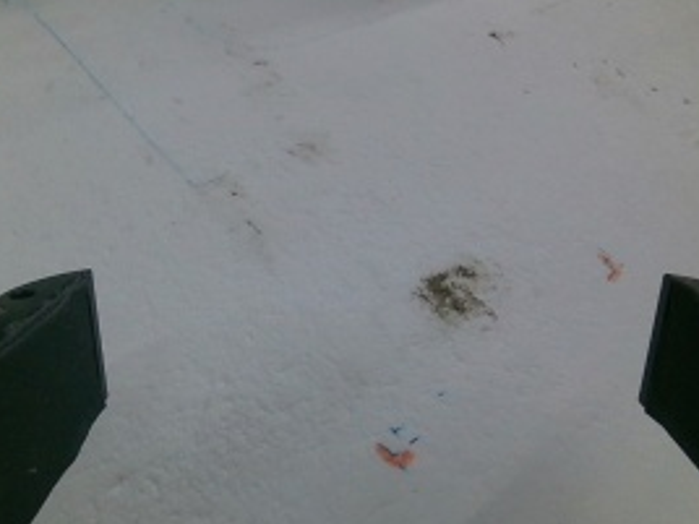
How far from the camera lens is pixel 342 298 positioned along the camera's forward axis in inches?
6.53

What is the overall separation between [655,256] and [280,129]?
138 mm

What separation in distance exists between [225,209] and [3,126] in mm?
86

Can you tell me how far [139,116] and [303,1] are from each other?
11.3 centimetres

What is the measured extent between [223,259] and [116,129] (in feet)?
0.231

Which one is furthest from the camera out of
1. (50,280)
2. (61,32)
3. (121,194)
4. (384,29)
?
(384,29)

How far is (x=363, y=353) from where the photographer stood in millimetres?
155

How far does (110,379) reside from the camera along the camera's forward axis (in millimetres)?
140

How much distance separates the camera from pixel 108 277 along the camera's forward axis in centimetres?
15.8

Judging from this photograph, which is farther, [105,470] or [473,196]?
[473,196]

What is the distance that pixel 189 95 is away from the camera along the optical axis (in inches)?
8.42

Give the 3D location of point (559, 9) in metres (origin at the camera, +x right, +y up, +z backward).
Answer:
(0.109, 0.132, -0.302)

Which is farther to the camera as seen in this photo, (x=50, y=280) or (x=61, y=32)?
(x=61, y=32)

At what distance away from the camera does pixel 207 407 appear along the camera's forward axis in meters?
0.139

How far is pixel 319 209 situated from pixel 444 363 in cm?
6.5

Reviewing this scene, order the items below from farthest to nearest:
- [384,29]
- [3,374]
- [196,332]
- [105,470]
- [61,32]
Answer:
1. [384,29]
2. [61,32]
3. [196,332]
4. [105,470]
5. [3,374]

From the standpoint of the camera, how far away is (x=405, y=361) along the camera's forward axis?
15.6cm

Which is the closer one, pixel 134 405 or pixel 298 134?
pixel 134 405

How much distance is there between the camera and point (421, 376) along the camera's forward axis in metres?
0.153

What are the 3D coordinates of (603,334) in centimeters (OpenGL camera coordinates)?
(7.5, -2.2, -17.1)

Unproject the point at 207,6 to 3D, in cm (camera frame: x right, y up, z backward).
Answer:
(-6.6, 11.8, -25.6)

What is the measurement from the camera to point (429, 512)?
0.434ft
